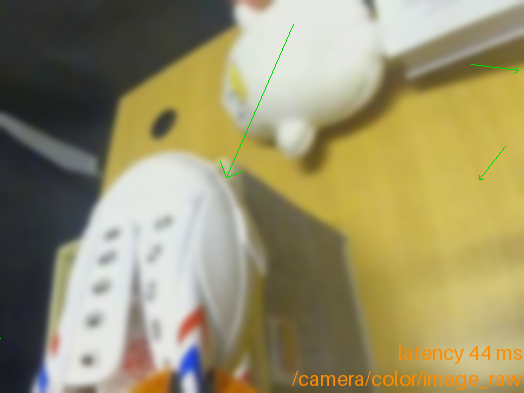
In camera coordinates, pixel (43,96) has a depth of 891 mm.
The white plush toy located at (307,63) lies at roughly 382 mm from the camera.
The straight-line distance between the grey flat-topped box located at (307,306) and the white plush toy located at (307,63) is 244 mm.
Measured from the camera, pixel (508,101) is 337 mm away.
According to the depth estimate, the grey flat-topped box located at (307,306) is 262 mm from the camera.
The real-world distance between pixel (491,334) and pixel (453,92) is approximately 243 mm.
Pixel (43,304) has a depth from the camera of 878 mm.
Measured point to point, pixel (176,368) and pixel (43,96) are 949 mm apart.
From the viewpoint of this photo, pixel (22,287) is 845 mm away.
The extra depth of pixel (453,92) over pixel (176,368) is 246 mm.
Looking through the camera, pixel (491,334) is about 280 mm away.
